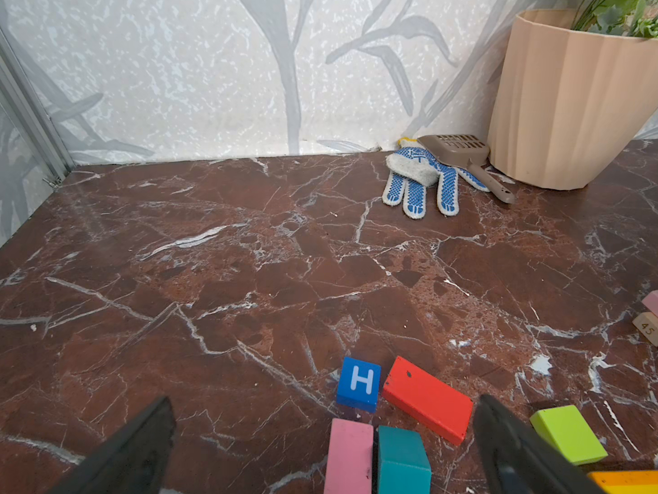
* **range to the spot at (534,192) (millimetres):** 446
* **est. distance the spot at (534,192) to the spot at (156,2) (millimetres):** 581
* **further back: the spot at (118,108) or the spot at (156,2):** spot at (118,108)
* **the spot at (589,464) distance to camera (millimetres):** 216
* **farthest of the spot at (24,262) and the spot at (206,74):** spot at (206,74)
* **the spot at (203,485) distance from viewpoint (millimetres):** 202
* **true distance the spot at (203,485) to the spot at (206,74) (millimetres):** 483
